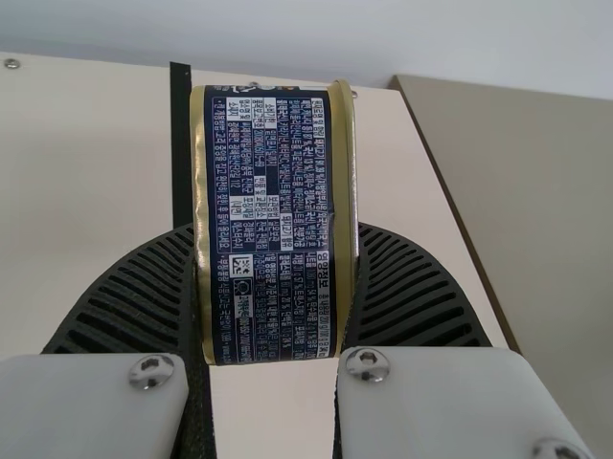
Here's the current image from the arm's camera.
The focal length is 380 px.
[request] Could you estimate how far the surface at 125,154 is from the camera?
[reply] 37.2 centimetres
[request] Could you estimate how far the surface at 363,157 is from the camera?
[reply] 46.5 centimetres
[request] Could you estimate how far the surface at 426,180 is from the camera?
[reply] 48.1 centimetres
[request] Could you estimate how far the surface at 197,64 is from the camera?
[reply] 50.5 centimetres
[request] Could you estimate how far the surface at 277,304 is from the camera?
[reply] 10.5 centimetres
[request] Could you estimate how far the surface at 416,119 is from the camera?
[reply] 54.0 centimetres
